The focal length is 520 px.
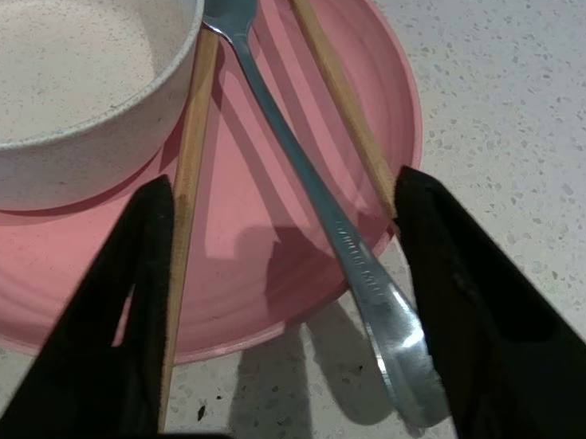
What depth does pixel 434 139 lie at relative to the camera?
229mm

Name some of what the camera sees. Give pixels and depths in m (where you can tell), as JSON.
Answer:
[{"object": "pink plate", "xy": [55, 264], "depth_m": 0.166}, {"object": "speckled counter", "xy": [574, 114], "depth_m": 0.256}, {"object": "metal spoon", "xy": [310, 184]}]

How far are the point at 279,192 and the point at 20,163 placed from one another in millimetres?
97

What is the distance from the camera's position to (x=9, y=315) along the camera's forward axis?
147mm

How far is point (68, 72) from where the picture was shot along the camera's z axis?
0.617 feet

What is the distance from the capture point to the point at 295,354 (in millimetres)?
176

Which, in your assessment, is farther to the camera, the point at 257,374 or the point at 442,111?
the point at 442,111

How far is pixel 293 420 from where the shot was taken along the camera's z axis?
0.167 metres

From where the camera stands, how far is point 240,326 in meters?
0.161

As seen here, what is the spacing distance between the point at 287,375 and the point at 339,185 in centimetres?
7.2

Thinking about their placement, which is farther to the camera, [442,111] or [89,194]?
[442,111]

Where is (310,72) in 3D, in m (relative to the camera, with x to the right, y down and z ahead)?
(0.007, -0.062, 0.219)

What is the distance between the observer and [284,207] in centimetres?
19.6

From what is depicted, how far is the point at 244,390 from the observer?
16.7 cm

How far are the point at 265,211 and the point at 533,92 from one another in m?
0.151

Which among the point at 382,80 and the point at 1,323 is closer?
the point at 1,323

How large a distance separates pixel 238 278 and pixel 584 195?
0.156 m

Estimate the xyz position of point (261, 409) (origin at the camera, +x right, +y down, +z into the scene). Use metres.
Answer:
(-0.010, 0.060, 0.166)
